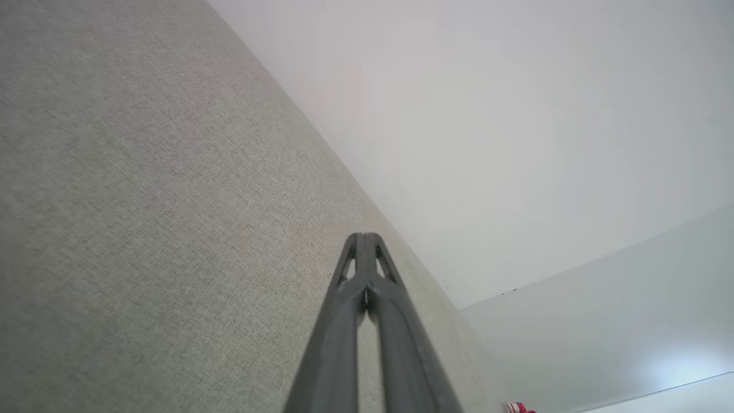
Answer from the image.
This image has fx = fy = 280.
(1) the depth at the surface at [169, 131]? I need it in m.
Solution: 0.208
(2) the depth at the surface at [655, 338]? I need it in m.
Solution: 0.920
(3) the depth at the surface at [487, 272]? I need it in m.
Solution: 0.802
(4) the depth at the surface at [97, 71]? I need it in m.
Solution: 0.186
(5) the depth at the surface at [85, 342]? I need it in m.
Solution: 0.122
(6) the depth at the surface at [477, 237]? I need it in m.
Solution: 0.736
